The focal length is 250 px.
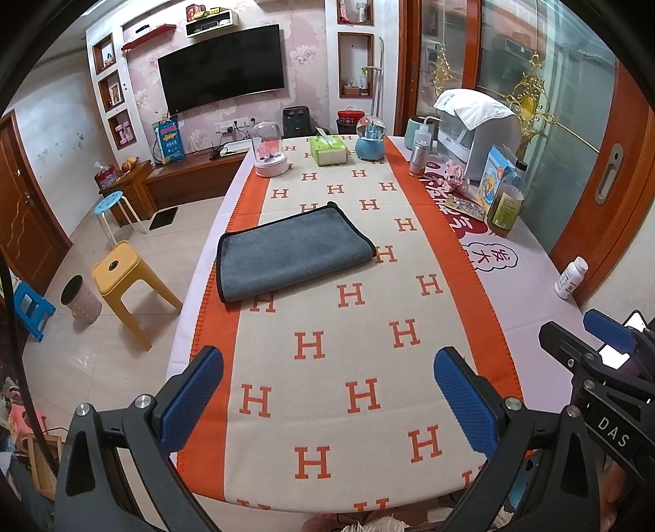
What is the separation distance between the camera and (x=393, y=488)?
0.743 ft

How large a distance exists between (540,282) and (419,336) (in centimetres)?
36.4

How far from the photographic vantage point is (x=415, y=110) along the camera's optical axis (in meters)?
1.318

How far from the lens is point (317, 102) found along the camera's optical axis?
5.886ft

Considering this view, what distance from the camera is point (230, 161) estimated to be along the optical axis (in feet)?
5.841

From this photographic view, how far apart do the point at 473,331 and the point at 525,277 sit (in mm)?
231

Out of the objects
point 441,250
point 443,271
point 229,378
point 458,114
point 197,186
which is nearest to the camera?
point 229,378

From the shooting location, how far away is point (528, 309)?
0.384 meters

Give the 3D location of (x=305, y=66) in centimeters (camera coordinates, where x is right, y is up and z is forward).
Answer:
(-17.0, 173.6, 153.1)

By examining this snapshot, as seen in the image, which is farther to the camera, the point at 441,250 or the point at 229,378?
the point at 441,250

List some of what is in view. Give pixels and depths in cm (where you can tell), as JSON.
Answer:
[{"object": "white appliance", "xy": [475, 131], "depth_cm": 54.8}, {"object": "glass dome", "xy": [268, 149]}, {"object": "blue globe", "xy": [369, 141], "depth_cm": 71.8}, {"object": "green-labelled bottle", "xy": [506, 207], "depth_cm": 46.5}, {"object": "pill bottle", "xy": [570, 278]}, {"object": "grey towel", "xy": [293, 250], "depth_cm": 47.8}]

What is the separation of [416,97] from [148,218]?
246.4 cm

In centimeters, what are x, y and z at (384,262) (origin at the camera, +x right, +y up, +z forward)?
(11.1, 2.9, 47.3)

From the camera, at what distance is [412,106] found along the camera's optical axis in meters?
1.305

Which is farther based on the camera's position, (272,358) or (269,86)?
(269,86)

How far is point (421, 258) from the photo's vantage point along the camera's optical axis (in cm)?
47.6

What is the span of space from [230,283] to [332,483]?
1.146 ft

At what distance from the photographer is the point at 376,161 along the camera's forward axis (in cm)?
76.8
